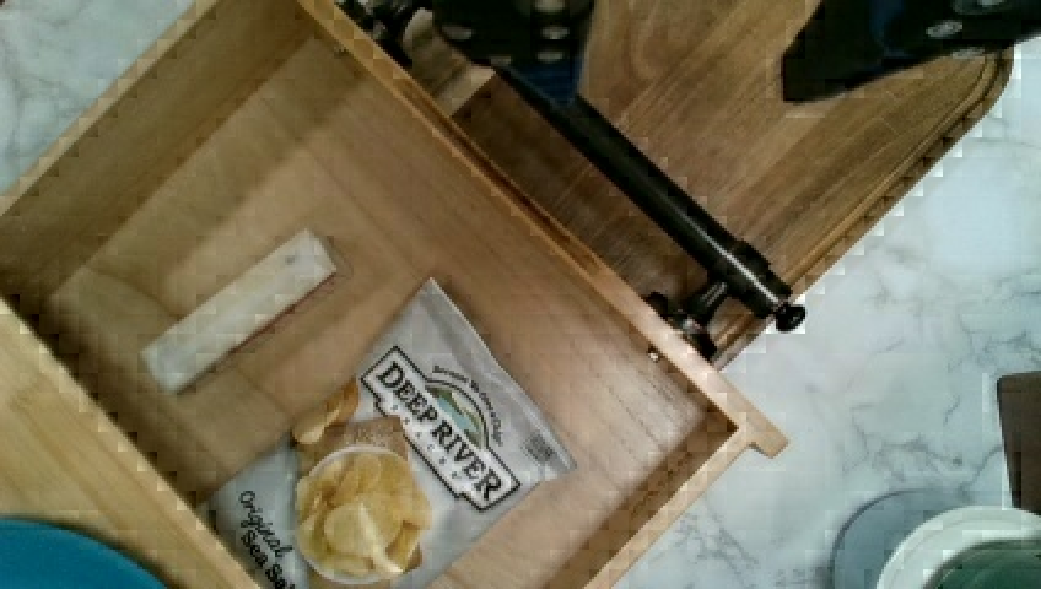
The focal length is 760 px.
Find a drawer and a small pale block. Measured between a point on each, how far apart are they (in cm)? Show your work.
Drawer: at (406, 231), depth: about 45.4 cm
Small pale block: at (239, 310), depth: about 42.1 cm
Difference in the image plane: about 9.8 cm
Depth difference = 45.4 - 42.1 = 3.3 cm
Straight-line distance = sqrt(difference in the image plane^2 + depth difference^2) = sqrt(9.8^2 + 3.3^2) = 10.3 cm
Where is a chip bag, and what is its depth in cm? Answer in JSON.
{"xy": [418, 467], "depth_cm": 40.3}
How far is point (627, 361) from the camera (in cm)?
43.5
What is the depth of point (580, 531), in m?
0.429
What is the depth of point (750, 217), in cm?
44.9
